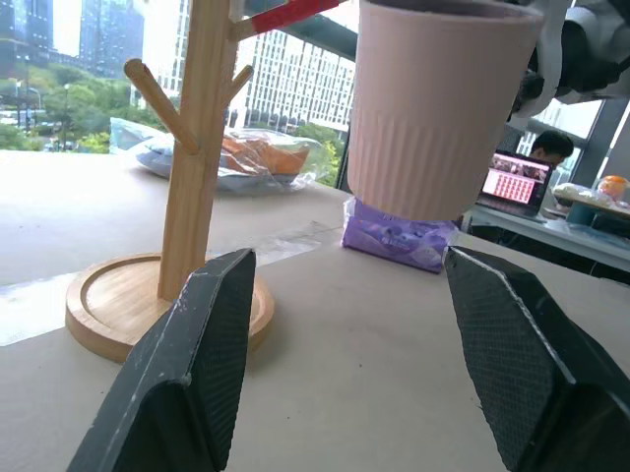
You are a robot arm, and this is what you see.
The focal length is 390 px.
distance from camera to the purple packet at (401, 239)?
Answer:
46.0 cm
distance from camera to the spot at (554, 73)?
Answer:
26.0 cm
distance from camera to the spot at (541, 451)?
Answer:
6.3 cm
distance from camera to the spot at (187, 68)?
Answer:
20.9 cm
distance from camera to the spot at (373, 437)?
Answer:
19.2 cm
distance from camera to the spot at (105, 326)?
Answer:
21.8 cm
